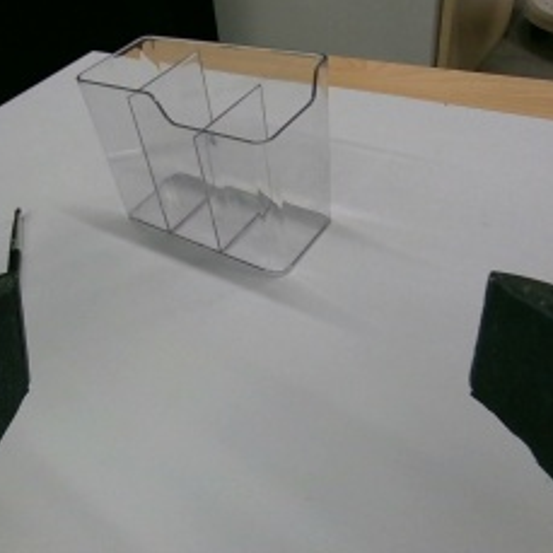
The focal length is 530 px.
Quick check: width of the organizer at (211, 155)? About 0.130 meters.
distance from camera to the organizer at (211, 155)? 0.257 meters from the camera.
